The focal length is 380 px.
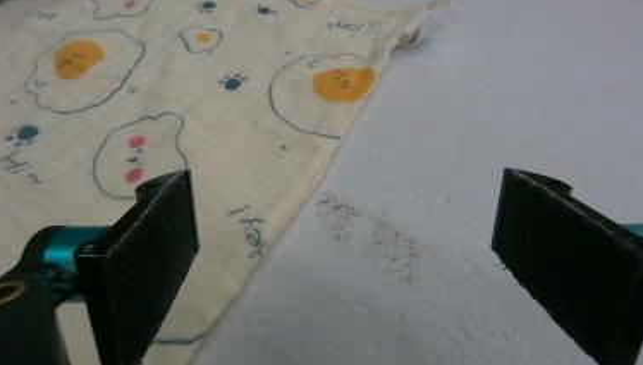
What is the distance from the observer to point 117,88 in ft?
0.72

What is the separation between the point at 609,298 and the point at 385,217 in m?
0.10

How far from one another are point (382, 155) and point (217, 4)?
191mm

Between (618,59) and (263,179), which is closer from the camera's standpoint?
(263,179)

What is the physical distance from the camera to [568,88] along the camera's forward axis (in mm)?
222

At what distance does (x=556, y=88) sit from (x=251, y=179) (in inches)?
7.23

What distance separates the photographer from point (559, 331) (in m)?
0.14

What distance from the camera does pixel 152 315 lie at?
76mm

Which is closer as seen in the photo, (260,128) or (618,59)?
(260,128)

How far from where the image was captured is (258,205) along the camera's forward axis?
0.550 ft

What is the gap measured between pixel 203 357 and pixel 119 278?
78 millimetres

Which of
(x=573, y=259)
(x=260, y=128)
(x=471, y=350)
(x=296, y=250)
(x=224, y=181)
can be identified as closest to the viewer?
(x=573, y=259)

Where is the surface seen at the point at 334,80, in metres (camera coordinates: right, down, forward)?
(0.007, -0.061, 0.224)

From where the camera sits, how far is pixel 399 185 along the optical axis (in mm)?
176

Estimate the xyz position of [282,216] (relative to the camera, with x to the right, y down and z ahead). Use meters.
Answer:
(-0.017, 0.015, 0.164)

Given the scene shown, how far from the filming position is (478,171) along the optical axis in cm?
18.2

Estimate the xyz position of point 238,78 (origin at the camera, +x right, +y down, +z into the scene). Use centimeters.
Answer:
(-5.1, -6.3, 22.4)

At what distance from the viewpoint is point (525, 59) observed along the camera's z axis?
0.24 metres

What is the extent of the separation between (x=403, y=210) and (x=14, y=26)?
0.31 metres

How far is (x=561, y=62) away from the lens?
23.8 centimetres

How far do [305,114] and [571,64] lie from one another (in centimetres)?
17.2

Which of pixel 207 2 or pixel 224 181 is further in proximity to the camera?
pixel 207 2

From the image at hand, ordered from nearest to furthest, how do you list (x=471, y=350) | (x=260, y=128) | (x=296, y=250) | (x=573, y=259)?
(x=573, y=259), (x=471, y=350), (x=296, y=250), (x=260, y=128)
